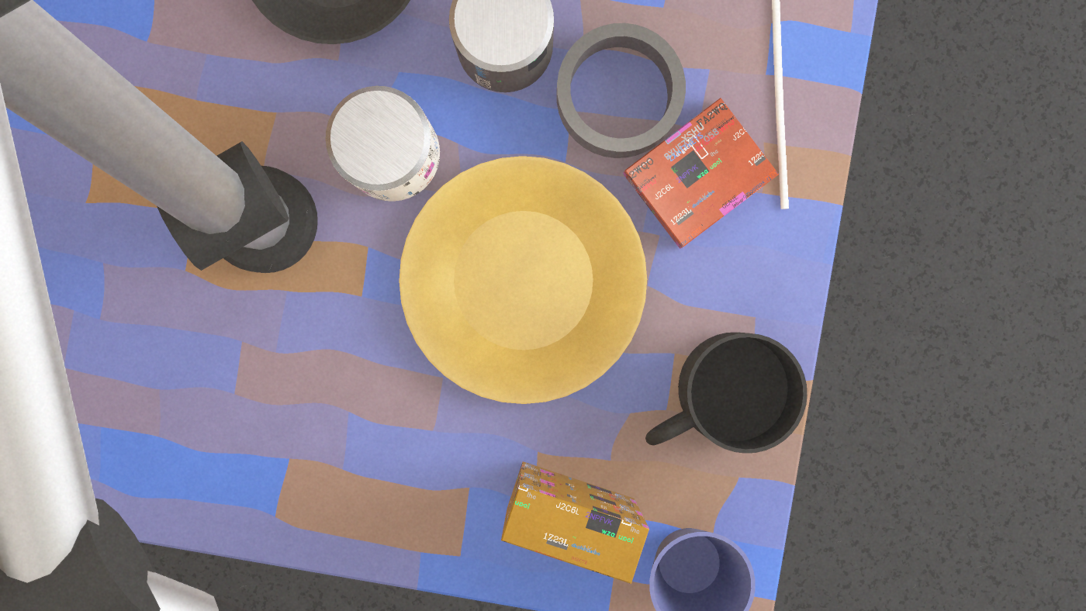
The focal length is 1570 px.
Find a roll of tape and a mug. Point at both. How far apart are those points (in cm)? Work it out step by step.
Roll of tape: pixel (636, 43), depth ~ 118.0 cm
Mug: pixel (738, 394), depth ~ 120.5 cm
Gap in the image plane ~ 27.8 cm
Depth gap = 120.5 - 118.0 = 2.5 cm
Straight-line distance = sqrt(gap in the image plane**2 + depth gap**2) = sqrt(27.8**2 + 2.5**2) = 27.9 cm
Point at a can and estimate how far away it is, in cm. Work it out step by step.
Location: (503, 41)
Opposite edges: (454, 46), (552, 46)
Size in pixels = 552 - 454 = 98 px
Actual size ~ 6.9 cm
Distance from the camera = focal length * actual size / size in pixels = 1570 * 6.9 / 98 = 110.5 cm
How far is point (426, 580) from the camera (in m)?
1.21
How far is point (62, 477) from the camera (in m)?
0.67
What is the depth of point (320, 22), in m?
1.20
